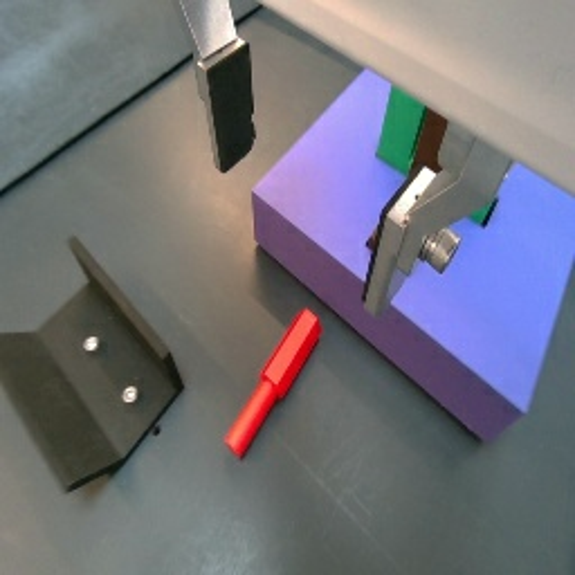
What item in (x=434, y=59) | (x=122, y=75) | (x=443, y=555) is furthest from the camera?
(x=122, y=75)

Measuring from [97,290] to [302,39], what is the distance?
0.39 metres

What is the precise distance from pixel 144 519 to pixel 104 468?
0.124 feet

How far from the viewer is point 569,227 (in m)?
0.28

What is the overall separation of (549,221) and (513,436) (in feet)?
0.45

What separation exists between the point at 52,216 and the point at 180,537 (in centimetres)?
27.1

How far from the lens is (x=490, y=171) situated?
8.0cm

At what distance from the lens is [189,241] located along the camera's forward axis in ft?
1.12

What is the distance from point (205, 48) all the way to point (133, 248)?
0.23 metres

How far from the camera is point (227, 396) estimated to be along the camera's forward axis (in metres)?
0.27

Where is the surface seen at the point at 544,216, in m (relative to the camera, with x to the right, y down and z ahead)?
(0.219, -0.044, 0.289)

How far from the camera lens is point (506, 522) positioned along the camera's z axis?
0.24m

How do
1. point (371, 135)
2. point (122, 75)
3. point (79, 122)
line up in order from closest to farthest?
1. point (371, 135)
2. point (79, 122)
3. point (122, 75)

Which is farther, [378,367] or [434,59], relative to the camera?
[378,367]

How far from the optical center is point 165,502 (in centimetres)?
24.1

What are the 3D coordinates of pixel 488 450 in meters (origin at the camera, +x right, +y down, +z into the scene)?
(0.155, 0.092, 0.259)

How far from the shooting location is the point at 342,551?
0.754 feet

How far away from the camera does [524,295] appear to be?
0.834 ft

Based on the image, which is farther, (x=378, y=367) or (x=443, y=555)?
(x=378, y=367)

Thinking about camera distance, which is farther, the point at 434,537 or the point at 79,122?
the point at 79,122

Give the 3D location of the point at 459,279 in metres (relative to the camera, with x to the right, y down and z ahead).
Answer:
(0.133, -0.004, 0.260)

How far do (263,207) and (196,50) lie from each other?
156 millimetres

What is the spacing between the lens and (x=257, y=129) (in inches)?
16.39
